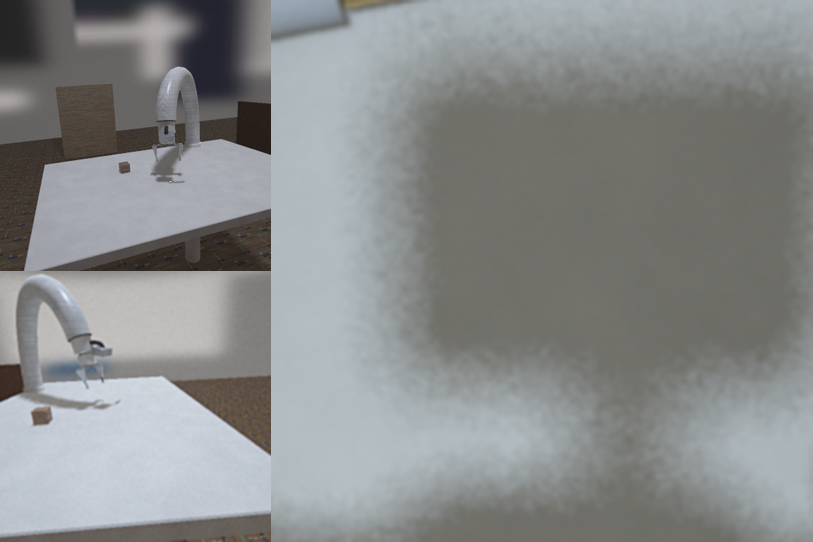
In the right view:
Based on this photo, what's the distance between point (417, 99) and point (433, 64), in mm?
5 mm
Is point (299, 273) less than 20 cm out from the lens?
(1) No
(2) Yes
2
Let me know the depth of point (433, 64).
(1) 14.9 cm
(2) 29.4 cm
1
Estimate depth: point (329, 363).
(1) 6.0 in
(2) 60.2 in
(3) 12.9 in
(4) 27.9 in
1
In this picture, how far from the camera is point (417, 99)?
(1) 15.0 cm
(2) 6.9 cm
1
